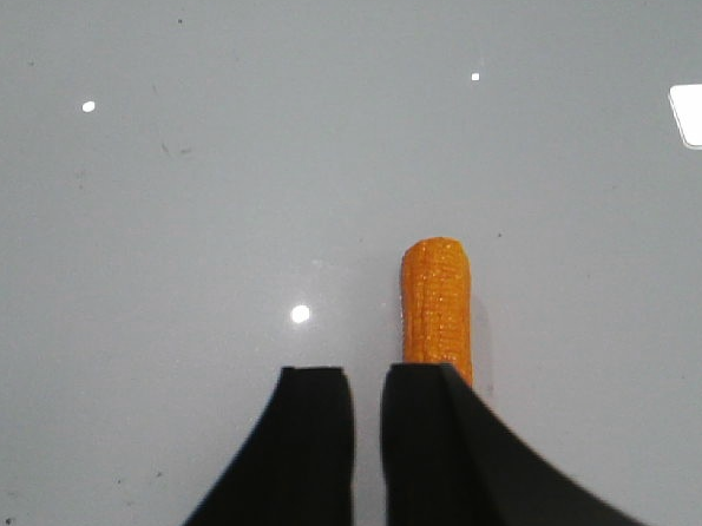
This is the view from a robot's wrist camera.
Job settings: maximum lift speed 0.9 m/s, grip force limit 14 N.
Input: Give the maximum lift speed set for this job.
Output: The maximum lift speed is 0.9 m/s.
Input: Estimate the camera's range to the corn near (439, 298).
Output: Approximately 13.2 in.
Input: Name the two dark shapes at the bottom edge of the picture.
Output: They look like the fingers of the gripper.
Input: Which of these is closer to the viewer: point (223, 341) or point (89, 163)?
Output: Should be point (223, 341).
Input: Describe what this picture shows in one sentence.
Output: An orange, bumpy, corn-like object lies on a shiny pale grey surface, with two dark gripper fingers reaching in from the bottom edge.
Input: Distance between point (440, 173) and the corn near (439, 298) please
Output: Close to 5.9 in.
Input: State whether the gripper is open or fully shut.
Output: The gripper is slightly open, with a narrow gap between its fingers.
